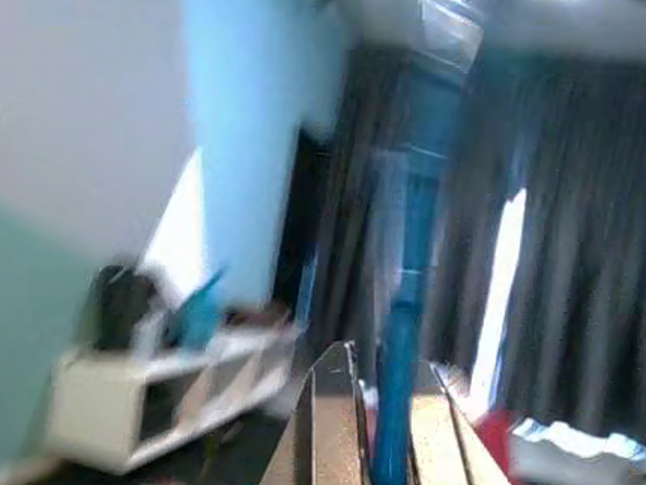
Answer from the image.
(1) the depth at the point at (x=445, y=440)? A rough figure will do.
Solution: About 8 centimeters
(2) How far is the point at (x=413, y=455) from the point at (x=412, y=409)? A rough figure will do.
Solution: About 1 centimeter
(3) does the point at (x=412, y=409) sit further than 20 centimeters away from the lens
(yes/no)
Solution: No
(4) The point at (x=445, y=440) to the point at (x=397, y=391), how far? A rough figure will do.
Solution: About 1 centimeter
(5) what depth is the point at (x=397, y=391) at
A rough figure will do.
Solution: About 8 centimeters
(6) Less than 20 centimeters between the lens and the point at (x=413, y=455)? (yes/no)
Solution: Yes
